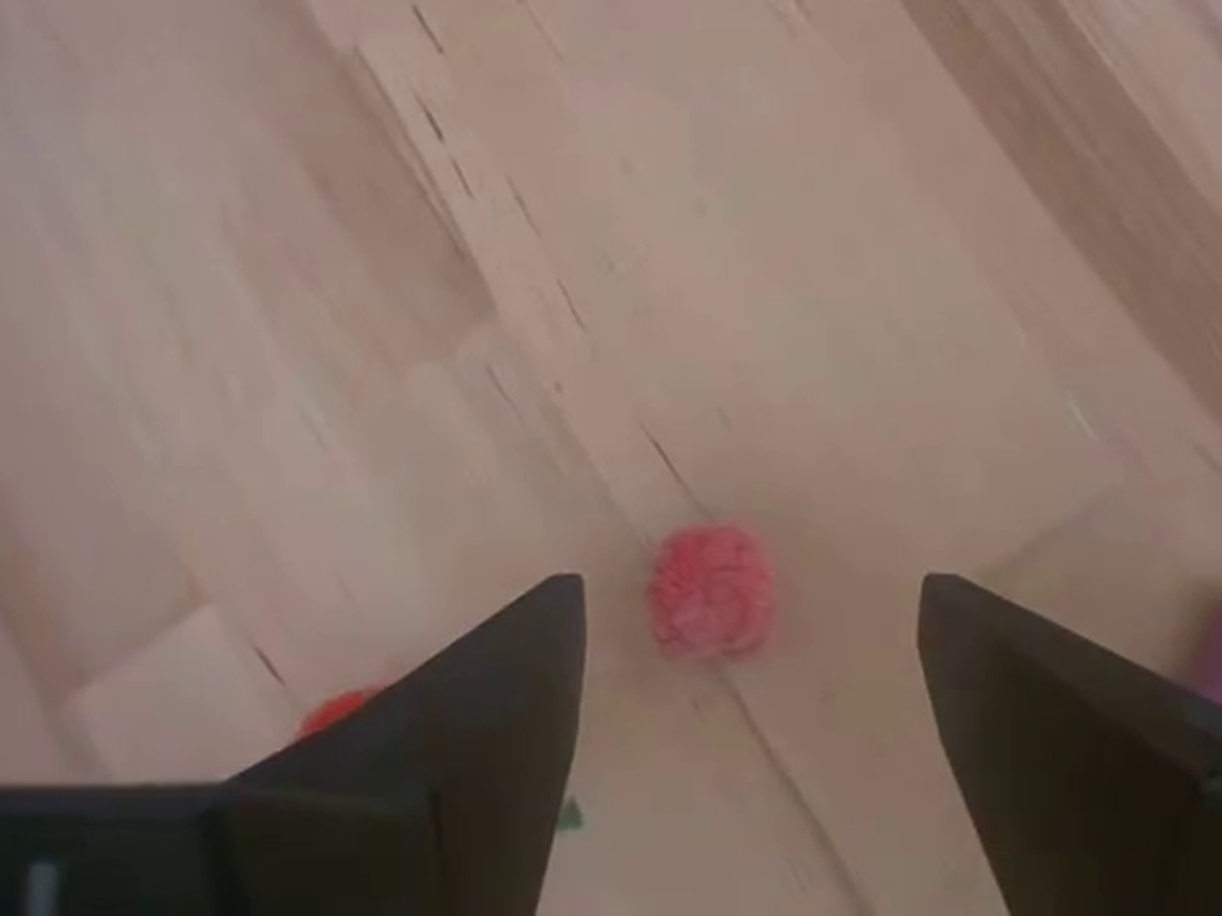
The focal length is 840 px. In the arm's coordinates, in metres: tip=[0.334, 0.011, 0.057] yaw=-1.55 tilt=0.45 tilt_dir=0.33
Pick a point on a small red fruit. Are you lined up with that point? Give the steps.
Small red fruit: pixel (711, 590)
Where the gripper would land: (782, 566)
Offset right in the image ≈ -0.015 m
Offset up in the image ≈ -0.005 m
Image right, in the arm's axes = (cos(yaw), sin(yaw)) = (cos(-1.55), sin(-1.55)) = (0.021, -1.000)
Image up, in the arm's axes = (-sin(yaw), cos(yaw)) = (1.000, 0.021)
Move = offset right × image right + offset up × image up = -0.015 × (0.021, -1.000) + (-0.005) × (1.000, 0.021) = (-0.005, 0.015) m
New position = tip + move = (0.334, 0.011) + (-0.005, 0.015) = (0.329, 0.026) m
Distance to move = √((-0.005)² + 0.015²) = 0.016 m
Lined up (within 0.02 m)? 0.016 < 0.02, so yes
